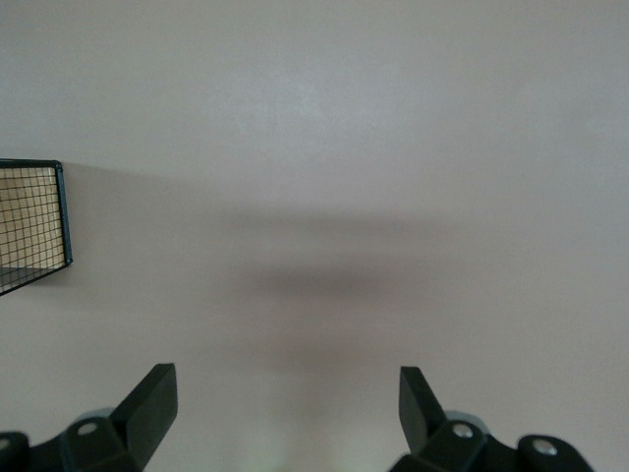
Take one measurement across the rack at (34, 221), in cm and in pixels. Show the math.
Real span ≈ 16.8 cm
Edge pixels: (36, 160), (36, 279)
Apparent span = 279 - 160 = 119 px
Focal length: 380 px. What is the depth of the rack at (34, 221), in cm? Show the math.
Depth = focal length * real span / apparent span = 380 * 16.8 / 119 = 53.6 cm
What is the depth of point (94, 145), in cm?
54.7
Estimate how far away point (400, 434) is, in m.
0.65
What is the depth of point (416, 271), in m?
0.59
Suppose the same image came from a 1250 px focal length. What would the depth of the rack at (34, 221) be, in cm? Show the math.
Depth = focal length * real span / apparent span = 1250 * 16.8 / 119 = 176.5 cm
